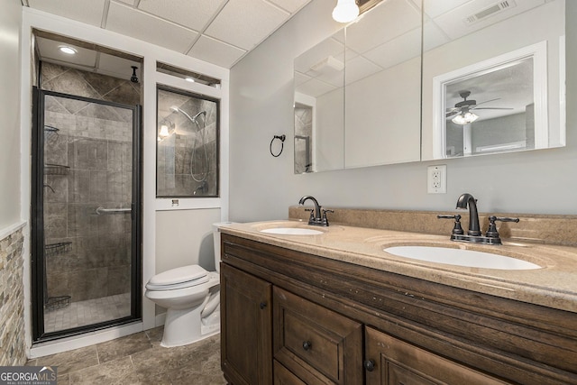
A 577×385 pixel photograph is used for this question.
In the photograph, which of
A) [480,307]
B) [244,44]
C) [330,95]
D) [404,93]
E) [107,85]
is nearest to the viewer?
[480,307]

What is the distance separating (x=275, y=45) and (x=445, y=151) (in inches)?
63.6

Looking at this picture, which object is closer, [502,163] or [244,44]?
[502,163]

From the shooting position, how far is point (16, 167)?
1655 millimetres

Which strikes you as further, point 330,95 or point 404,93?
point 330,95

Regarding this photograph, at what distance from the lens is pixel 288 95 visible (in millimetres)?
2018

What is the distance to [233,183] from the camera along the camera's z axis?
2.63m

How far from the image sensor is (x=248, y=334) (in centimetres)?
122

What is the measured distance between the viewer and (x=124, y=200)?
2242 mm

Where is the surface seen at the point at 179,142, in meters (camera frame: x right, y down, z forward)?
(-1.02, -0.47, 2.50)

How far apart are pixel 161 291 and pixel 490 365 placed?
6.09ft

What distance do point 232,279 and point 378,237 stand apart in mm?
763

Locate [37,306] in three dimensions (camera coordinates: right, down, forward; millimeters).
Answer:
(-1750, 792, 1858)

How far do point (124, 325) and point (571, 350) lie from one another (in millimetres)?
2591

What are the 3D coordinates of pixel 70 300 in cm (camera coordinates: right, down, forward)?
(-179, 89, 219)

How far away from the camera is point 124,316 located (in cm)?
220

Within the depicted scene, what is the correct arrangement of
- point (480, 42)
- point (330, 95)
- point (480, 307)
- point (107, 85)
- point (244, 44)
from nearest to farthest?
point (480, 307) < point (480, 42) < point (330, 95) < point (244, 44) < point (107, 85)

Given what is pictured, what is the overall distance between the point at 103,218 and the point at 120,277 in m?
0.52

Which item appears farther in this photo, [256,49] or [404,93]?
[256,49]

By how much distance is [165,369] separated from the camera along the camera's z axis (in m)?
1.68

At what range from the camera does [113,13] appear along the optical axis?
6.22 feet

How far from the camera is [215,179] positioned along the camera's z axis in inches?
106

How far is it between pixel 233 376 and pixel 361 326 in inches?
36.6
